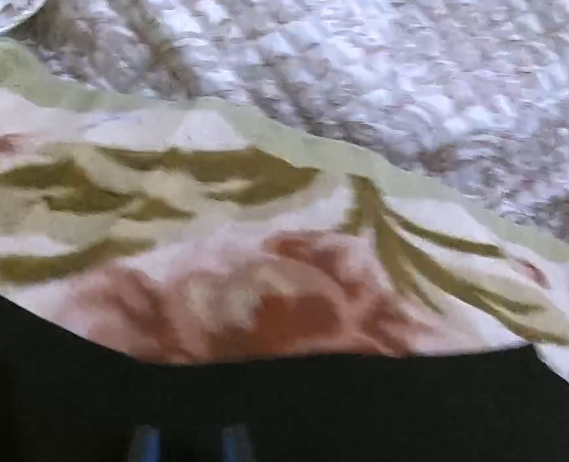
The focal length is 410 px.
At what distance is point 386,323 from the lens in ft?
0.72

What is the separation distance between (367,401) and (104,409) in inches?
4.35

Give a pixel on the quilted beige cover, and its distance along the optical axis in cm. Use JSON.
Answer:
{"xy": [326, 10], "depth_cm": 38.7}

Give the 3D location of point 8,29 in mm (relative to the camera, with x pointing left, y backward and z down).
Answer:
(246, -299, -221)

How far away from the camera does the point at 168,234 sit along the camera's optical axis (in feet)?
0.74

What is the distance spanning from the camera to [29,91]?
11.65 inches

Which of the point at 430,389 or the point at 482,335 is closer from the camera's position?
the point at 430,389

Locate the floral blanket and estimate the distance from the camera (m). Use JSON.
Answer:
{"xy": [194, 208], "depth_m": 0.251}

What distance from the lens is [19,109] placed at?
27.2cm

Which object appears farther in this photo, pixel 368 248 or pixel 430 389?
pixel 368 248

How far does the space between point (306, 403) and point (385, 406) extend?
3.9cm

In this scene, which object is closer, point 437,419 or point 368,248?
point 437,419

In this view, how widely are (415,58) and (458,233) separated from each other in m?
0.21

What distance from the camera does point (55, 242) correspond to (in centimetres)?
16.8

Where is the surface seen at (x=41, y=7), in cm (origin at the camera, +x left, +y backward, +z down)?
(22.5, -32.4, -25.4)

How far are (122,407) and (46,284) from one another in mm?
68

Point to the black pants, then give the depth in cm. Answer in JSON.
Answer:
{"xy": [391, 439], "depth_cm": 15.3}

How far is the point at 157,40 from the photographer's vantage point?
36.9 cm

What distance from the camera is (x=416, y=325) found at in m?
0.24

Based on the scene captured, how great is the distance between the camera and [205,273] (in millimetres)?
219
